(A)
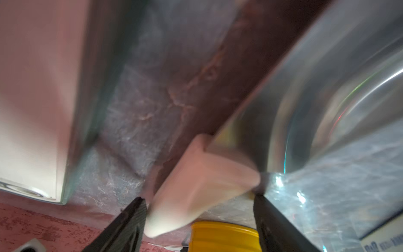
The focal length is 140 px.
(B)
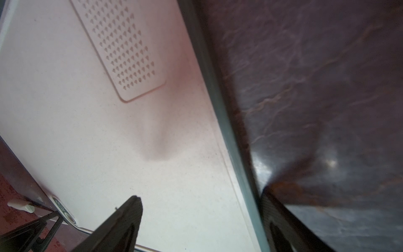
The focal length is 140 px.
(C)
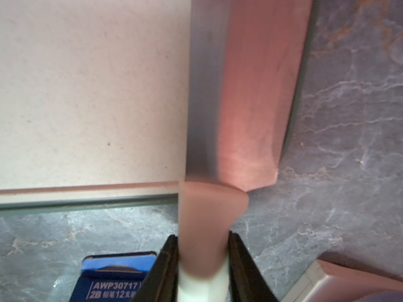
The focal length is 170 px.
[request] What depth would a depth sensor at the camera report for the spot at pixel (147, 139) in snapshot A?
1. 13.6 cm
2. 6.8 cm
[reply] 2
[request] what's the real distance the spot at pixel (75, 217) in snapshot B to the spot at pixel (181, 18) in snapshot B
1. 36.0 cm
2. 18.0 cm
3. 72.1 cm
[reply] 1
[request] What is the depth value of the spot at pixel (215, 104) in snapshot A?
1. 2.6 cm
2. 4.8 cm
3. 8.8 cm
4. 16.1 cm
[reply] 2
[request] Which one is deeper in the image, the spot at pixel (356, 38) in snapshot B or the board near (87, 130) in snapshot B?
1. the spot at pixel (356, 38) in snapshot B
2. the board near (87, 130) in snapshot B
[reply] 2
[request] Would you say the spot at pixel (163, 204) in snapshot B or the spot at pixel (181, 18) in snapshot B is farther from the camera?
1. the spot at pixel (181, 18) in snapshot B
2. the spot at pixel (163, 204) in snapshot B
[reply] 2
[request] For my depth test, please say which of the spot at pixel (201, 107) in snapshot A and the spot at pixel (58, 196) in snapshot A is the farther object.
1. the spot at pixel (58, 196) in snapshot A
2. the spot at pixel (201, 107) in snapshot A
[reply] 1
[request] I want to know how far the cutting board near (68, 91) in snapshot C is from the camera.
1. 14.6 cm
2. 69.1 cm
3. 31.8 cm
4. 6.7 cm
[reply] 4
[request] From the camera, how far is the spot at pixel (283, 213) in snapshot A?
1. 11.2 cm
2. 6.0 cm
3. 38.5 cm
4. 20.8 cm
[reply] 1
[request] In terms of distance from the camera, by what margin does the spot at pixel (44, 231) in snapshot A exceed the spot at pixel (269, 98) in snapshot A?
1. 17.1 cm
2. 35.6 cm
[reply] 2
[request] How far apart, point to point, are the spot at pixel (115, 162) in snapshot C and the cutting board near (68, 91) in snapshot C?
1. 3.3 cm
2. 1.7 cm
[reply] 1
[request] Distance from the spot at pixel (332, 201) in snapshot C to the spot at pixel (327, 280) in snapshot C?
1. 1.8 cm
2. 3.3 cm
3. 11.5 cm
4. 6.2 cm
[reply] 4
